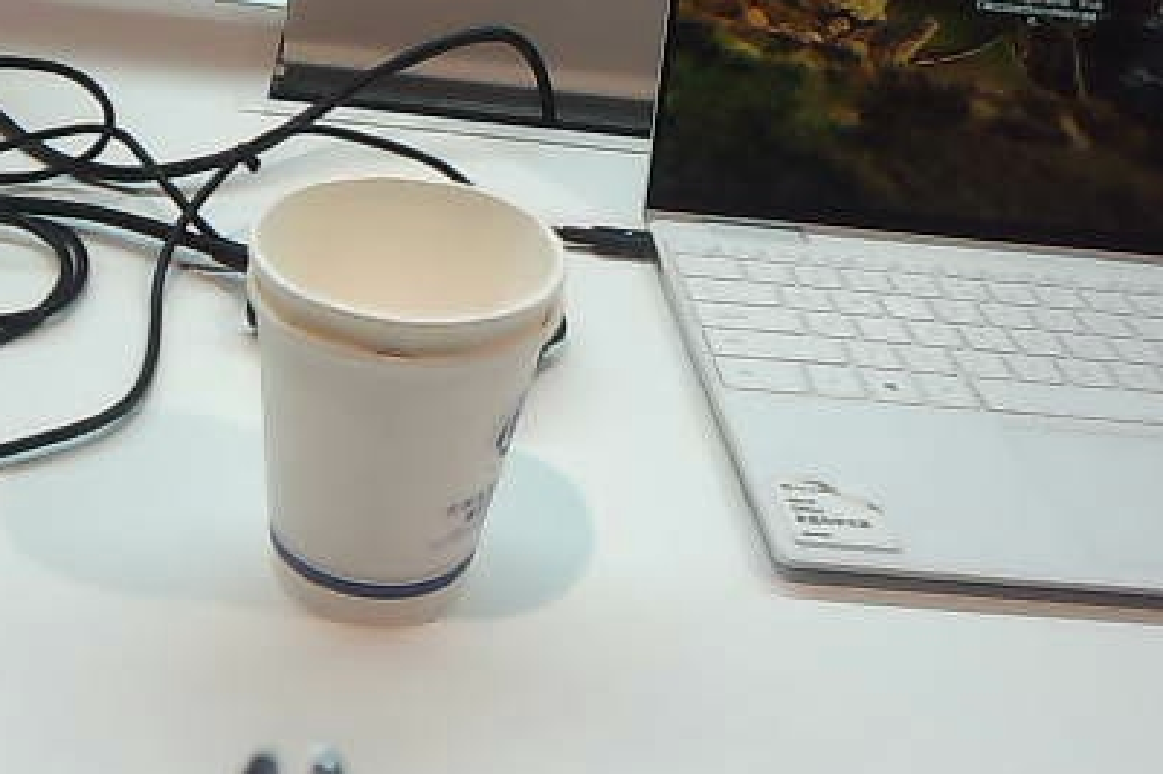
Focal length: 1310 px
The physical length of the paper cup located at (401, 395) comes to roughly 11.0 cm.
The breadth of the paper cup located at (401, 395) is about 6.1 cm.
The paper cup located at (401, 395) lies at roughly 28.4 cm from the camera.
